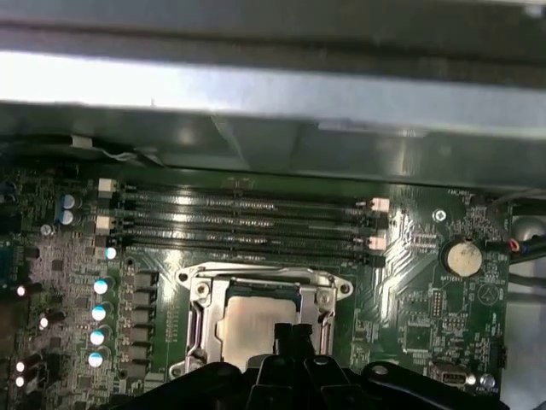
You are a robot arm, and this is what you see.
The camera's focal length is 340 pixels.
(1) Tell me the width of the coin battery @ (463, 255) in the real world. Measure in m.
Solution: 0.022 meters.
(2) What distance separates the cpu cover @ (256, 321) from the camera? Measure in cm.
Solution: 18.9 centimeters.
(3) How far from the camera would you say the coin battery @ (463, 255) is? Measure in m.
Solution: 0.191 meters.
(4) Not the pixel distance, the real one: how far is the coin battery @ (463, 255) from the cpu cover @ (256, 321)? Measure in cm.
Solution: 12.3 centimeters.
